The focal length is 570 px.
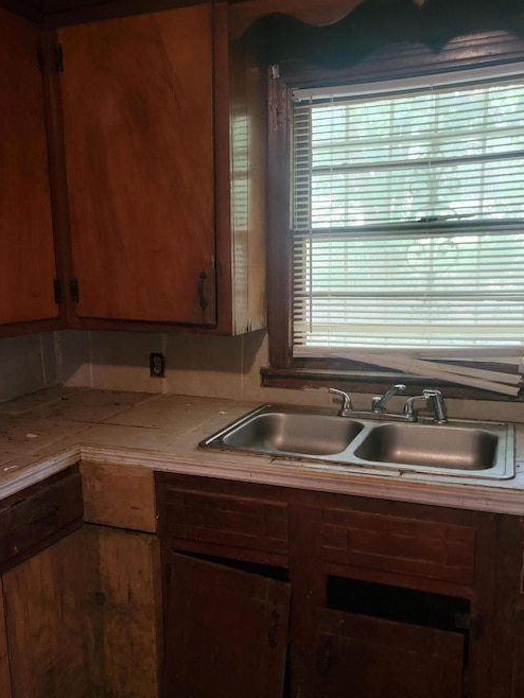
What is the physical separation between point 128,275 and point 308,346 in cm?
68

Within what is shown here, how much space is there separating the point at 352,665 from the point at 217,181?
1.41 meters

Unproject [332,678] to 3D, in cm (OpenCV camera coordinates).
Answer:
(18, 85, 144)

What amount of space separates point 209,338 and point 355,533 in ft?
3.32

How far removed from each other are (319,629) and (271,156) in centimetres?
152

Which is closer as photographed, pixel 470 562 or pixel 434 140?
pixel 470 562

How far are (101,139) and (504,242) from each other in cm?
133

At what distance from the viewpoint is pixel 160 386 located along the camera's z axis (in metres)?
2.28

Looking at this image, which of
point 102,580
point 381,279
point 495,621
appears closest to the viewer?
point 495,621

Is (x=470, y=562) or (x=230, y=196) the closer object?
(x=470, y=562)

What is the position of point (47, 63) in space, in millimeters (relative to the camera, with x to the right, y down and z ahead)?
(-703, -932, 1903)

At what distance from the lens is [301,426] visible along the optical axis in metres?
1.97

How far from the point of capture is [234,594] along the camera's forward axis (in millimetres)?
1535

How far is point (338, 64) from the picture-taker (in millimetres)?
1914

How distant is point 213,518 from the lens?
5.11 ft

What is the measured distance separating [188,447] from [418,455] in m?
0.75

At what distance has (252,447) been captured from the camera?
1.90m

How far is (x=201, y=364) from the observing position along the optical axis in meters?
2.21

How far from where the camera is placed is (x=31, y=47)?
186 cm

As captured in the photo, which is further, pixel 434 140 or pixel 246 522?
pixel 434 140

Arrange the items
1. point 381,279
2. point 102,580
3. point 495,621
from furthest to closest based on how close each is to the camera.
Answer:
1. point 381,279
2. point 102,580
3. point 495,621

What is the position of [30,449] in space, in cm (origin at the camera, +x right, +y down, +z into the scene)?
(-67, 29, 162)

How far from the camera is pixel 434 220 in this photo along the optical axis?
189cm
